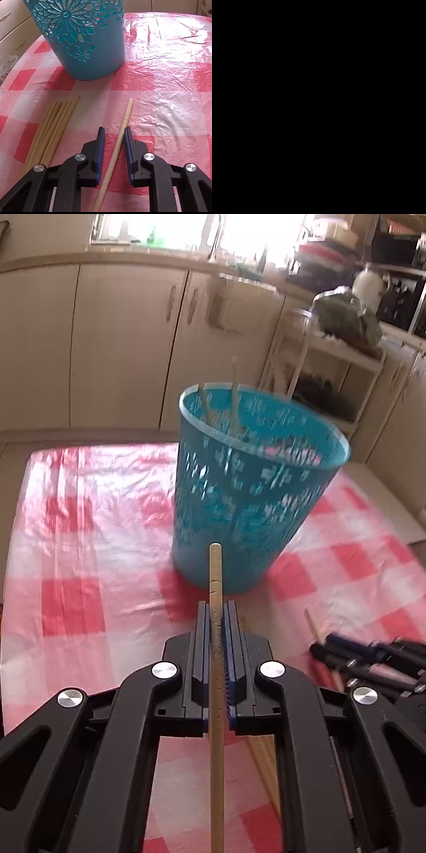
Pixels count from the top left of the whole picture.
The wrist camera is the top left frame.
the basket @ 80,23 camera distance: 4.4 inches.
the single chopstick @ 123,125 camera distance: 5.4 inches.
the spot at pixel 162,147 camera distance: 4.4 inches.
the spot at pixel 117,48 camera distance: 6.3 inches.
